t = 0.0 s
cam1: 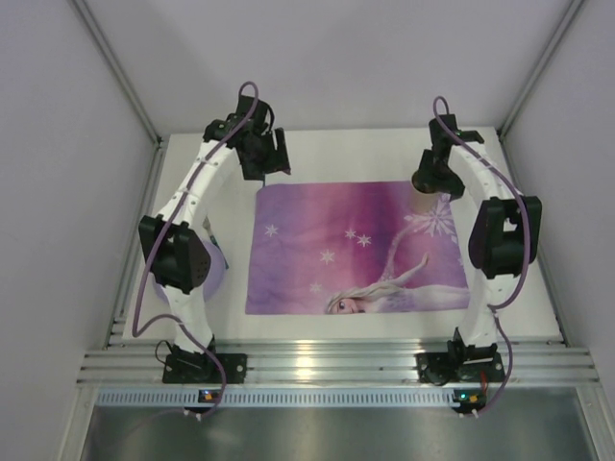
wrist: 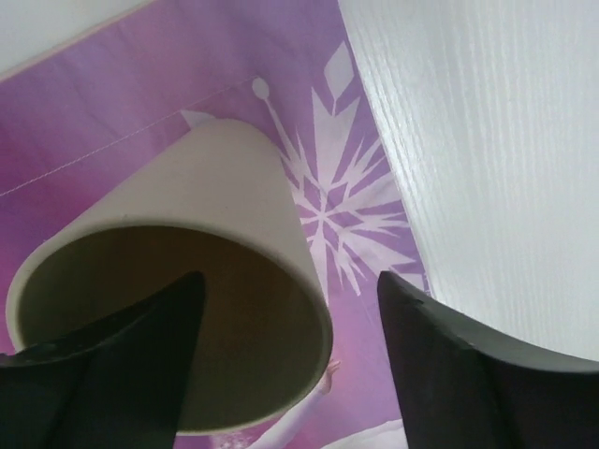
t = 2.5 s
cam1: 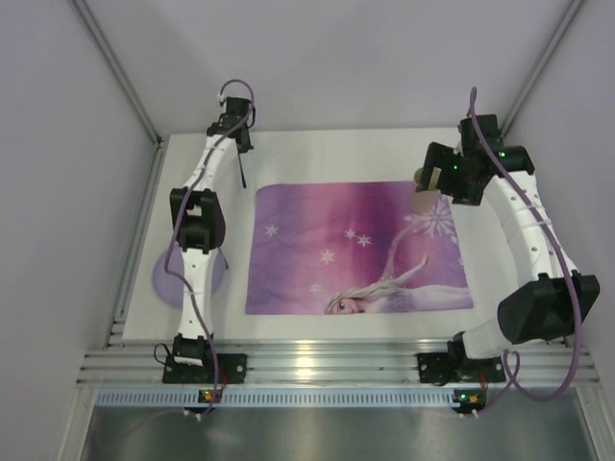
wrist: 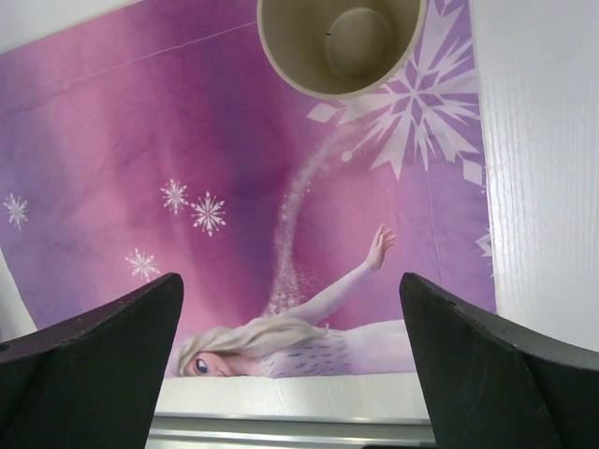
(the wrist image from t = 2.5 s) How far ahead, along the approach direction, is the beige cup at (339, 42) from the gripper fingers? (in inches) 9.2 inches.
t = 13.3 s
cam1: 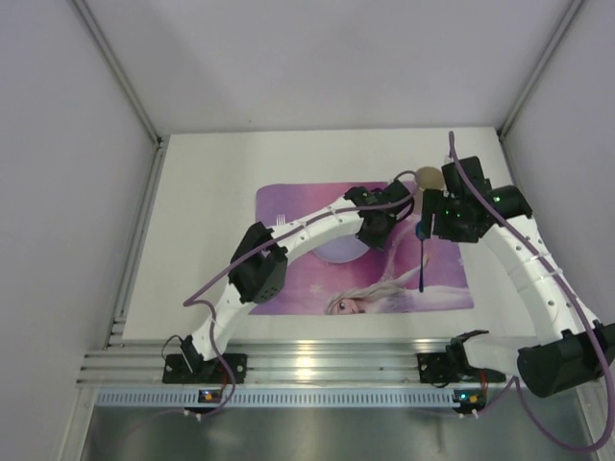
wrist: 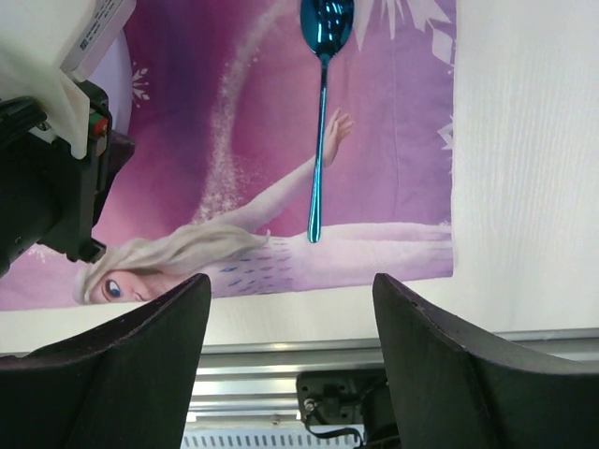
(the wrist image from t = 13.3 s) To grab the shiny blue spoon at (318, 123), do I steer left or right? Right.
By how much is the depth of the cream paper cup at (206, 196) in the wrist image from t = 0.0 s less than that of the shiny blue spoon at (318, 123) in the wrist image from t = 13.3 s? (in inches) 8.2 inches.
